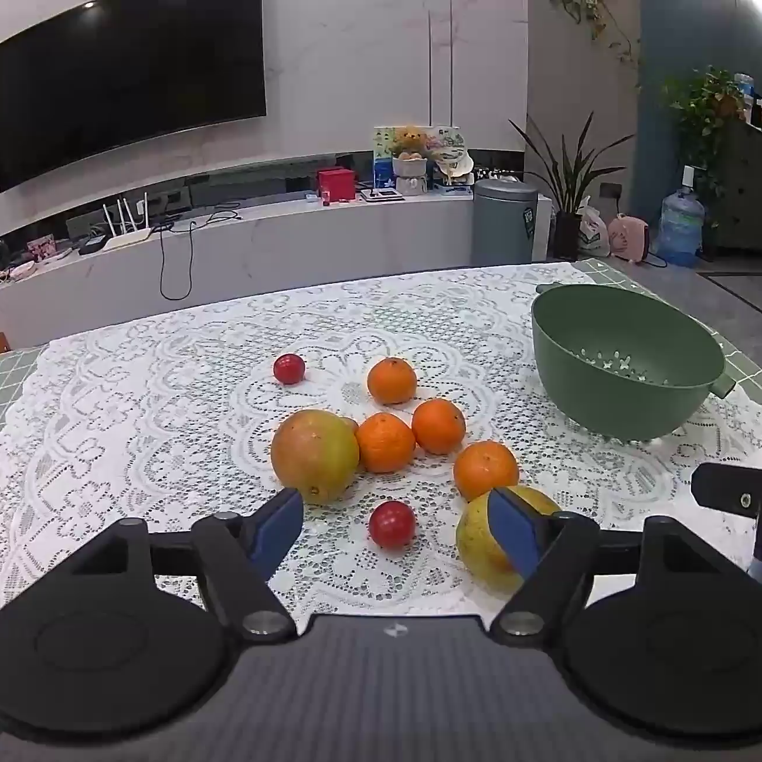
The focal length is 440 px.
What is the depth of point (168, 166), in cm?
145.0
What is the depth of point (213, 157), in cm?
149.4
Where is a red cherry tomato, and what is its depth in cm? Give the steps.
Position in the image: (391, 525)
Opposite edges: (392, 500), (392, 548)
Apparent size = 548 - 500 = 48 px
Physical size ≈ 3.2 cm
Distance = focal length * physical size / apparent size = 440 * 3.2 / 48 = 29.3 cm
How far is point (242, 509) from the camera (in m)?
0.310
